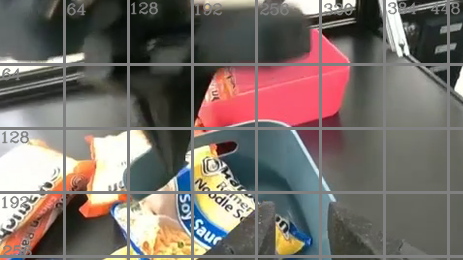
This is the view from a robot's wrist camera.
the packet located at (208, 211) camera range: 236 mm.
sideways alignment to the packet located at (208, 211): 60 mm to the left.
